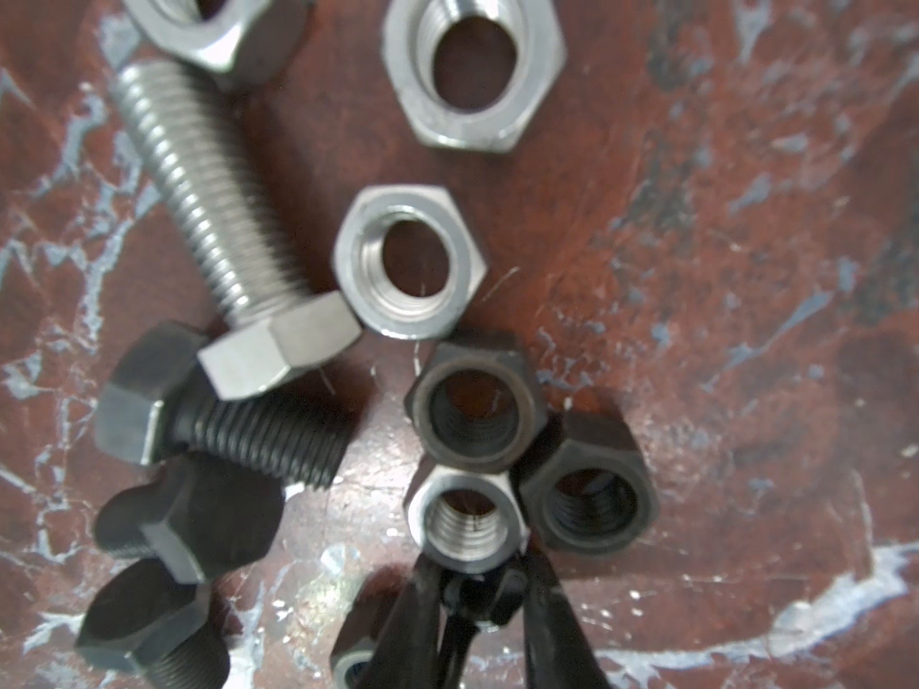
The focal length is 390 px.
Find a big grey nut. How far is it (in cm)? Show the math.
Position in the image: (470, 443)
Opposite edges: (449, 339), (502, 470)
Size in pixels = sqrt((502 - 449)^2 + (470 - 339)^2) = 141 px
Real size ≈ 2.5 cm
Depth = focal length * real size / size in pixels = 390 * 2.5 / 141 = 6.9 cm
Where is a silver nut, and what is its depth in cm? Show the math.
Position in the image: (405, 317)
Opposite edges: (346, 296), (467, 226)
Size in pixels = sqrt((467 - 346)^2 + (296 - 226)^2) = 140 px
Real size ≈ 2.3 cm
Depth = focal length * real size / size in pixels = 390 * 2.3 / 140 = 6.4 cm
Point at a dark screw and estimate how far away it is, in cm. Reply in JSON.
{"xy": [163, 414], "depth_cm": 6.7}
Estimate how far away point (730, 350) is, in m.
0.07
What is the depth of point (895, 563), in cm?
8.4
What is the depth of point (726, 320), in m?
0.07
